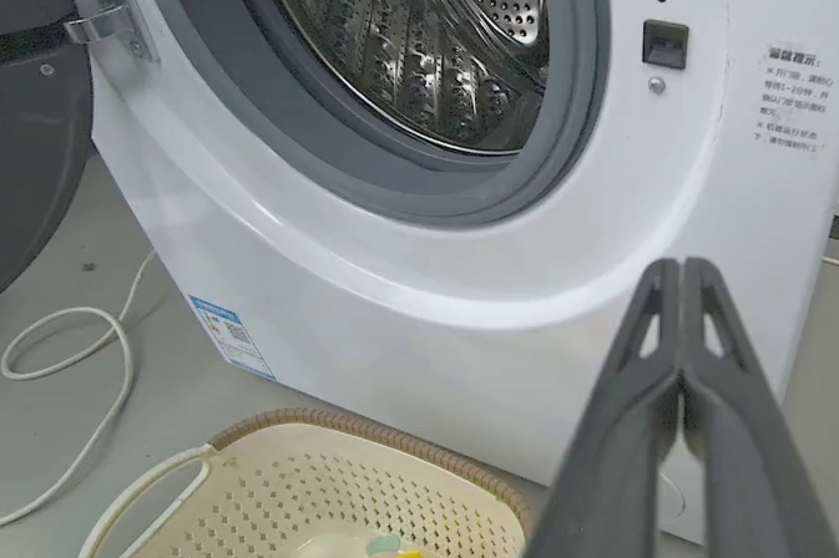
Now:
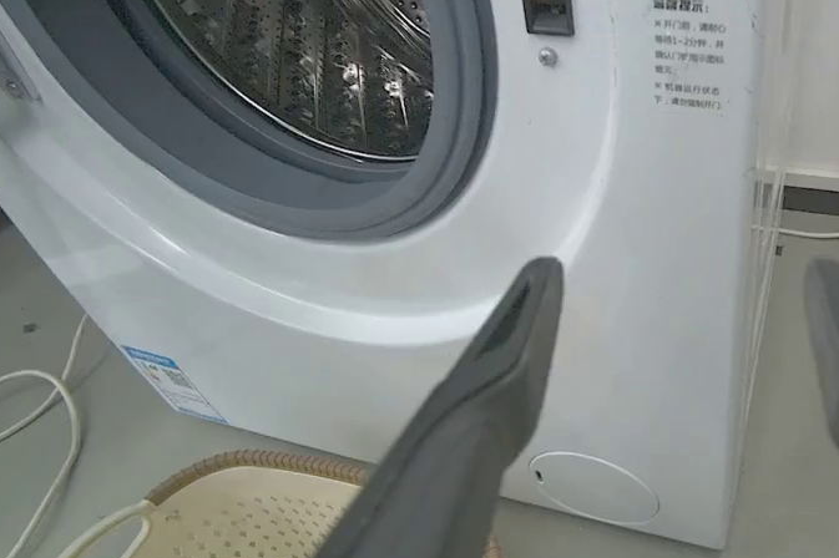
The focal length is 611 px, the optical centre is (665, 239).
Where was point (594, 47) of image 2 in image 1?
[701, 82]
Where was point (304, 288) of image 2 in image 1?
[380, 263]
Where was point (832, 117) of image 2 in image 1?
out of view
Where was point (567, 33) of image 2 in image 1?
[679, 66]
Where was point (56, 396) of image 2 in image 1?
[112, 335]
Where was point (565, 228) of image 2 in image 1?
[641, 239]
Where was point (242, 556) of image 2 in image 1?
[284, 507]
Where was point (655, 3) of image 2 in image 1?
[771, 52]
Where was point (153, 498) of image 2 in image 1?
[216, 444]
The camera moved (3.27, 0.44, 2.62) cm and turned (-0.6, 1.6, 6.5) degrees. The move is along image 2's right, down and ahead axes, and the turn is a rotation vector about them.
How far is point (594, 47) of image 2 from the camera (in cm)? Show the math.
In image 1: (701, 82)
Lens distortion: small
With the camera's turn undone = (701, 82) rotated by (0.6, -1.6, -6.5) degrees = (666, 73)
Parallax in x = 666 - 594 = 72 px
Pixels from centre = 666 - 665 = 1 px
Depth = (focal length * move right - pixels from centre * move ahead) / parallax = (611 * 3.27 - 1 * 2.62) / 72 = (1997.97 - 2.62) / 72 = 1995.35 / 72 = 27.7 cm
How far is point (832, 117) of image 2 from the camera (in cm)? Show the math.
In image 1: out of view, so can't triangulate
Estimated depth ~ 81.4 cm
